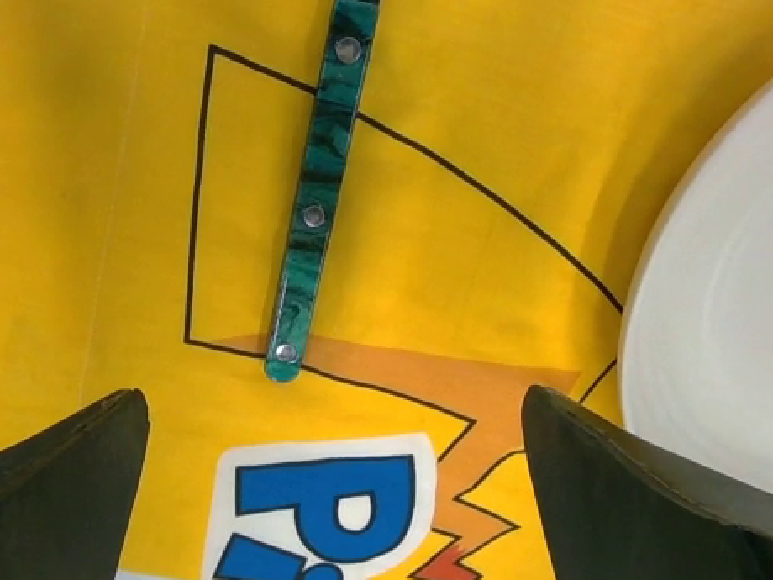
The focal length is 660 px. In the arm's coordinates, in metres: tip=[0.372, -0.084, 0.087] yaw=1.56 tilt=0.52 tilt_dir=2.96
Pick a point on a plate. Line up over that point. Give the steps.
Plate: pixel (740, 332)
Where the gripper would land: (316, 313)
Gap right in the picture ≈ 0.144 m
Gap up in the picture ≈ -0.012 m
Picture right, in the arm's axes = (cos(yaw), sin(yaw)) = (cos(1.56), sin(1.56)) = (0.011, 1.000)
Picture up, in the arm's axes = (-sin(yaw), cos(yaw)) = (-1.000, 0.011)
Move = gap right × picture right + gap up × picture up = 0.144 × (0.011, 1.000) + (-0.012) × (-1.000, 0.011) = (0.014, 0.144) m
Target = tip + move = (0.372, -0.084) + (0.014, 0.144) = (0.386, 0.060) m
Length of the move = √(0.014² + 0.144²) = 0.145 m
Lined up already (within 0.02 m)? 0.145 ≥ 0.02, so no
